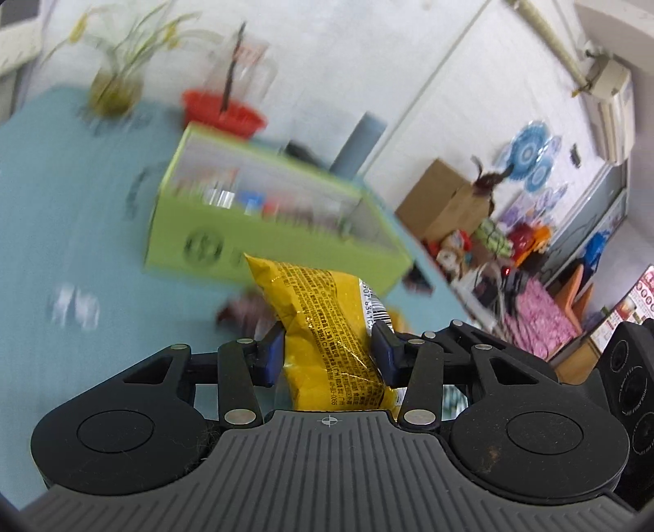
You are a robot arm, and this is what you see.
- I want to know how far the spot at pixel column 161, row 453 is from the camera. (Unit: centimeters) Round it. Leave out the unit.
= 5
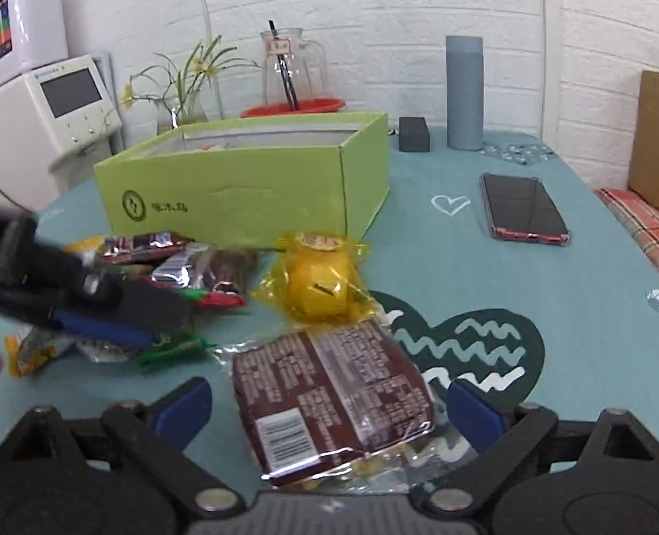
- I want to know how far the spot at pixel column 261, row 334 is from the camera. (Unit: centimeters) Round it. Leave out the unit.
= 25
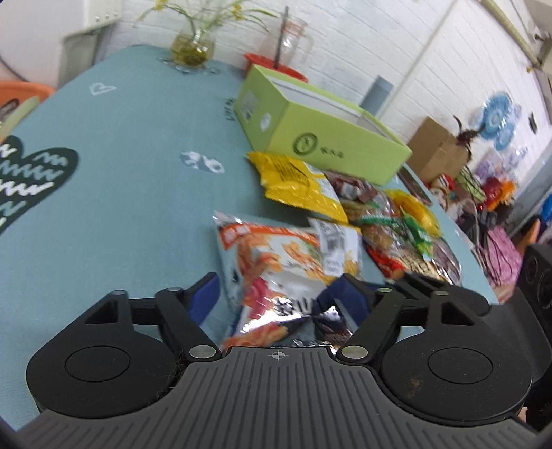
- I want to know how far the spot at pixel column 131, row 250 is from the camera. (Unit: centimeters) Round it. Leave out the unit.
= 17
